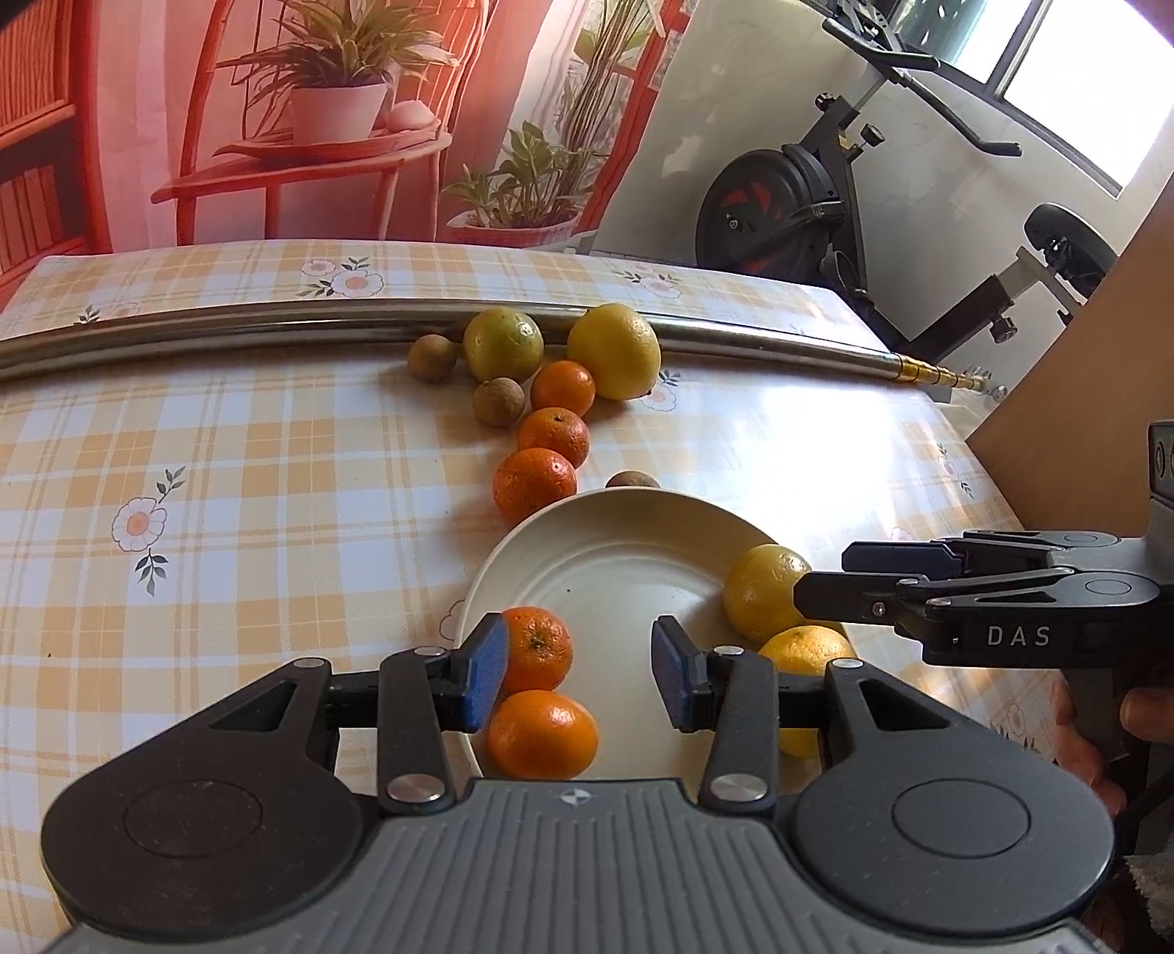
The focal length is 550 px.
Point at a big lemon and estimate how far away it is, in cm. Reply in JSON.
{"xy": [613, 343], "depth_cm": 31.2}
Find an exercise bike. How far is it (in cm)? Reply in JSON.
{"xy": [780, 213], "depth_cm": 111.4}
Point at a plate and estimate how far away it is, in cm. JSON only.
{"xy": [617, 558], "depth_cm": 26.6}
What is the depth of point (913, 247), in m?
1.085
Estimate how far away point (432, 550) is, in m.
0.246
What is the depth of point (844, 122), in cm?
91.0
